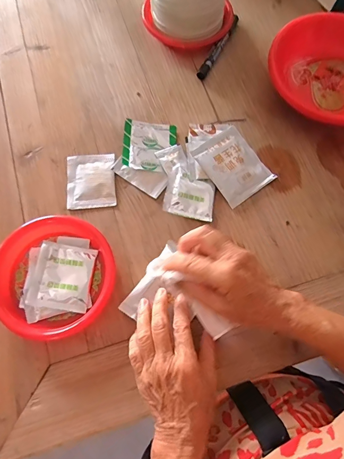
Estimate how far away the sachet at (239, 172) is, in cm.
44.2
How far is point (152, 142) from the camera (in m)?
0.449
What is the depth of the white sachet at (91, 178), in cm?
44.1
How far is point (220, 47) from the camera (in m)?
0.507
